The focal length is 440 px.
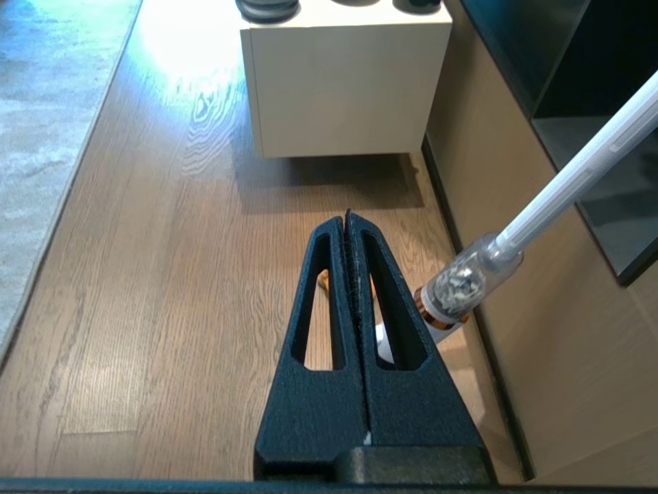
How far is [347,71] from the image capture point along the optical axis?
85.1cm

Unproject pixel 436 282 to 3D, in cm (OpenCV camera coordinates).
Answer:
(15.3, 5.0, 64.0)

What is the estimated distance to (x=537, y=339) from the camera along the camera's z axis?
682 mm

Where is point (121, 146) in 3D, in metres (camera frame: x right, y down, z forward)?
(-0.563, -0.273, 1.162)

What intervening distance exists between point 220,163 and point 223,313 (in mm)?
446

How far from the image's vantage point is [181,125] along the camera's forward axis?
122.9cm

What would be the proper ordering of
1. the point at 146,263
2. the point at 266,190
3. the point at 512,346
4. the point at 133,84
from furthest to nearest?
the point at 133,84, the point at 266,190, the point at 146,263, the point at 512,346

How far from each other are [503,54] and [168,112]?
0.920 metres

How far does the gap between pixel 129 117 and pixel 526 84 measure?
1.047m

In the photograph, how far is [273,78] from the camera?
0.847m

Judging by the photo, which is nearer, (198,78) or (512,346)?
(512,346)

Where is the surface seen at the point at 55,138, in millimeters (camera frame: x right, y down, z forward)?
(-753, -297, 1166)

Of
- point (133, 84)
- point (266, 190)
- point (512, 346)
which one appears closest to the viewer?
point (512, 346)

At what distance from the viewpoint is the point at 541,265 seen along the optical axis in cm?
66.4

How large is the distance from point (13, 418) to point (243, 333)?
42.1 cm

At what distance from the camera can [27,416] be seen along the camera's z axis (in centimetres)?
73.8

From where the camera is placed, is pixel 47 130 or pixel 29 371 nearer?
pixel 29 371

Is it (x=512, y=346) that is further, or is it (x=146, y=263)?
(x=146, y=263)

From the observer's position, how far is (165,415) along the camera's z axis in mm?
750

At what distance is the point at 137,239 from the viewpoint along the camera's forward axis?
38.61 inches

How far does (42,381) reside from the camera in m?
0.775

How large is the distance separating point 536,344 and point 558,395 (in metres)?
0.081

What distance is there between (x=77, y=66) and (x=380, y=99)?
3.515 feet
